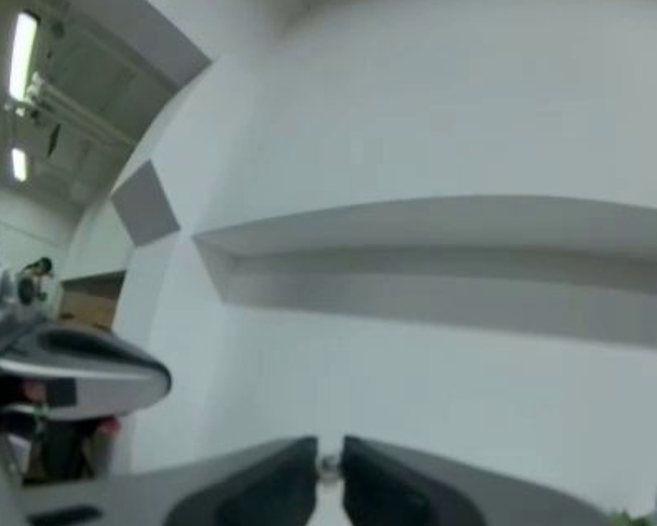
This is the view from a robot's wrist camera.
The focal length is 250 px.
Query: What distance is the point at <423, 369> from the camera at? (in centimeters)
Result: around 38.5 centimeters
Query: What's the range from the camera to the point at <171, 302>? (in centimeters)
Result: around 56.4 centimeters
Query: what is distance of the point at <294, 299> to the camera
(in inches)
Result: around 22.8 inches
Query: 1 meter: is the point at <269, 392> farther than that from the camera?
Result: no
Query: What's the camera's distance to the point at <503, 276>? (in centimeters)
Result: around 38.4 centimeters
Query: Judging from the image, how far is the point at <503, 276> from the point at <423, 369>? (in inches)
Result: around 8.4 inches
